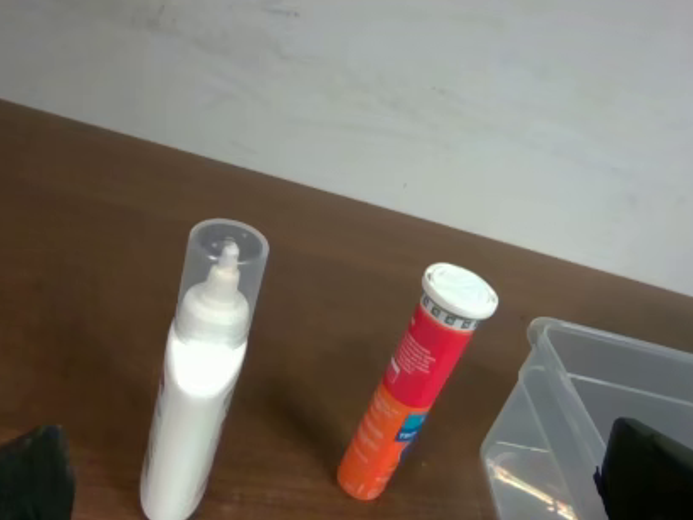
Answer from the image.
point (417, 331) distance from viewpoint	0.249 m
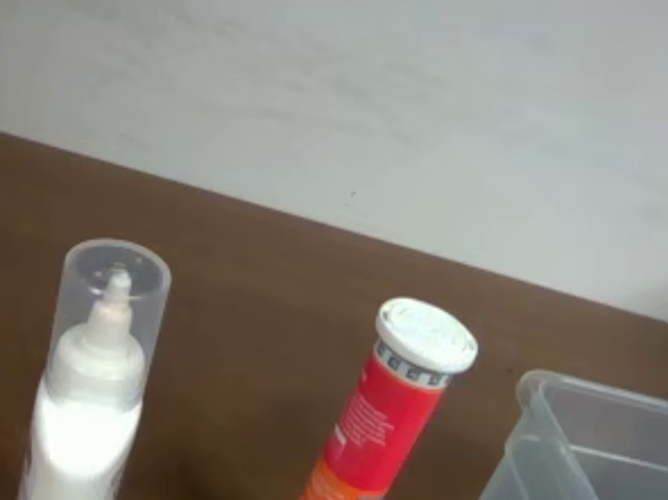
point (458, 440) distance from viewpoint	0.438 m
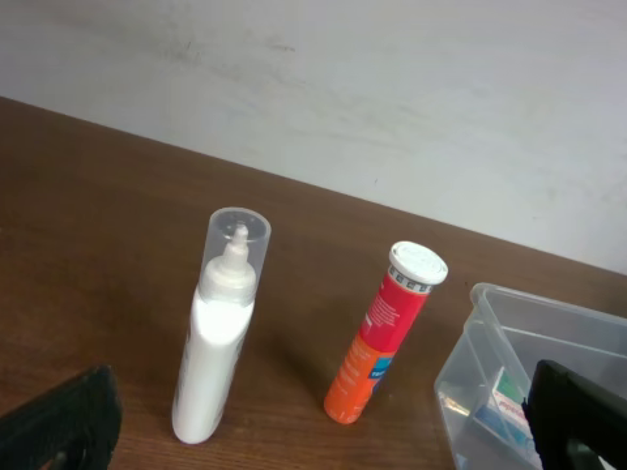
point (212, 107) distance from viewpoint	0.574 m
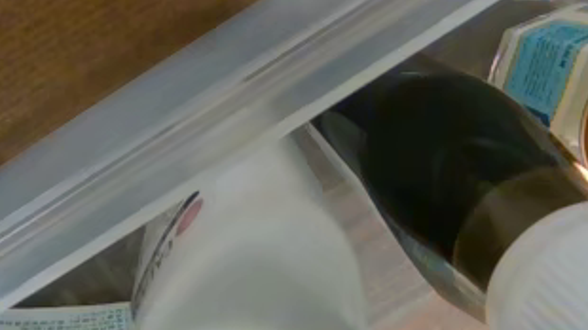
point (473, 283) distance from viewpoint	0.097 m
